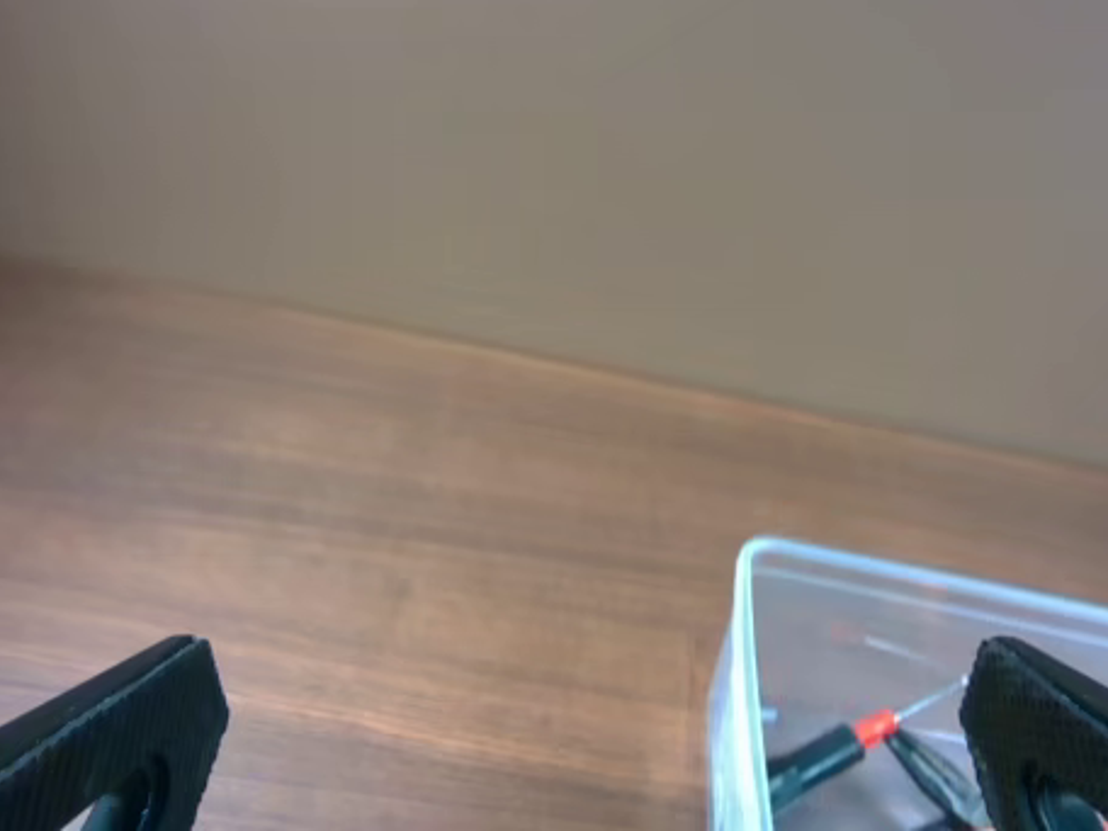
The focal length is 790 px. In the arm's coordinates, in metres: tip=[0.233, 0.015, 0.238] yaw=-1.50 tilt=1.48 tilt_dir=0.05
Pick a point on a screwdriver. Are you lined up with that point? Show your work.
Screwdriver: at (800, 769)
Spot straight below the gripper: below the picture
Error right in the picture ≈ 0.138 m
Error up in the picture ≈ 0.150 m
Picture right, in the arm's axes = (cos(yaw), sin(yaw)) = (cos(-1.50), sin(-1.50)) = (0.071, -0.997)
Picture up, in the arm's axes = (-sin(yaw), cos(yaw)) = (0.997, 0.071)
Move = error right * picture right + error up * picture up = 0.138 * (0.071, -0.997) + 0.150 * (0.997, 0.071) = (0.159, -0.127) m
Goal = tip + move = (0.233, 0.015) + (0.159, -0.127) = (0.392, -0.112) m
Length of the move = sqrt(0.159^2 + (-0.127)^2) = 0.203 m
Lined up (within 0.02 m)? 0.203 >= 0.02, so no
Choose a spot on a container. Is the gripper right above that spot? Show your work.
Container: at (858, 628)
Spot straight below the gripper: below the picture
Error right in the picture ≈ 0.168 m
Error up in the picture ≈ 0.205 m
Picture right, in the arm's axes = (cos(yaw), sin(yaw)) = (cos(-1.50), sin(-1.50)) = (0.071, -0.997)
Picture up, in the arm's axes = (-sin(yaw), cos(yaw)) = (0.997, 0.071)
Move = error right * picture right + error up * picture up = 0.168 * (0.071, -0.997) + 0.205 * (0.997, 0.071) = (0.216, -0.153) m
Goal = tip + move = (0.233, 0.015) + (0.216, -0.153) = (0.449, -0.138) m
Length of the move = sqrt(0.216^2 + (-0.153)^2) = 0.265 m
Lined up (within 0.02 m)? 0.265 >= 0.02, so no
